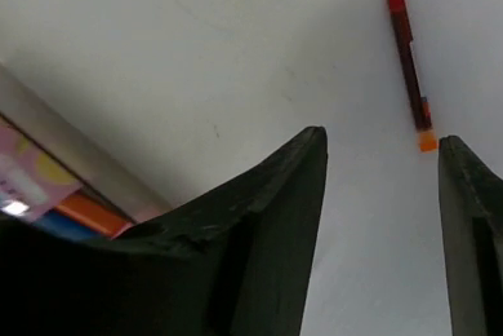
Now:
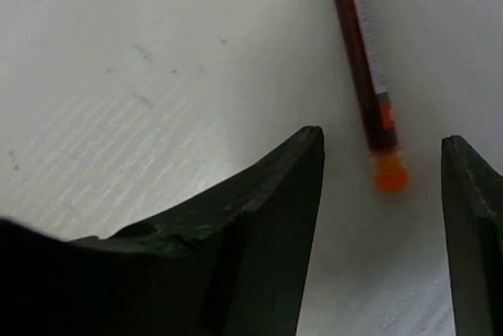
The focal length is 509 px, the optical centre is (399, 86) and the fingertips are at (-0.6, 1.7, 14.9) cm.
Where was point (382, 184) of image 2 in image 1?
[425, 148]
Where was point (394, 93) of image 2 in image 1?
[431, 97]
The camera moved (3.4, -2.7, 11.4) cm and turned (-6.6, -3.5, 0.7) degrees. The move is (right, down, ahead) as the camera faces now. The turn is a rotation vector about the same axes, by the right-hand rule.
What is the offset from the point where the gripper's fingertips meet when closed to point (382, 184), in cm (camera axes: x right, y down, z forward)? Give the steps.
Same point in image 1: (425, 148)
Lens distortion: small
Without the rotation = (425, 148) rotated by (6.6, 3.5, -0.7) degrees = (456, 89)
Shift in y = 89 − 184 = -95 px
Pixels from centre = 89 − 86 = 3 px
Depth = (focal length × move down − pixels from centre × move ahead) / shift = (509 × (-2.7) − 3 × 11.4) / (-95) = (-1374.3 − 34.2) / (-95) = -1408.5 / (-95) = 14.8 cm
Right of the camera = (x − centre x) × depth / focal length = (382 − 399) × 14.8 / 509 = -0.5 cm
Down from the camera = (y − centre y) × depth / focal length = (184 − 86) × 14.8 / 509 = 2.8 cm
Offset = (right, down, depth) − fingertips = (-0.5, 2.8, 14.8) − (-0.6, 1.7, 14.9) = (0.1, 1.1, -0.1) cm
Between the fingers? yes
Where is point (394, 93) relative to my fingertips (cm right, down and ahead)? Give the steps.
Same point in image 1: (431, 97)
Lens distortion: small
Without the rotation = (431, 97) rotated by (6.6, 3.5, -0.7) degrees = (462, 38)
Shift in x = 462 − 394 = 68 px
Pixels from centre = 462 − 399 = 63 px
Depth = (focal length × move right − pixels from centre × move ahead) / shift = (509 × 3.4 − 63 × 11.4) / 68 = (1730.6 − 718.2) / 68 = 1012.4 / 68 = 14.9 cm
Right of the camera = (x − centre x) × depth / focal length = (394 − 399) × 14.9 / 509 = -0.1 cm
Down from the camera = (y − centre y) × depth / focal length = (93 − 86) × 14.9 / 509 = 0.2 cm
Offset = (right, down, depth) − fingertips = (-0.1, 0.2, 14.9) − (-0.6, 1.7, 14.9) = (0.5, -1.5, 0.0) cm
Between the fingers? maybe
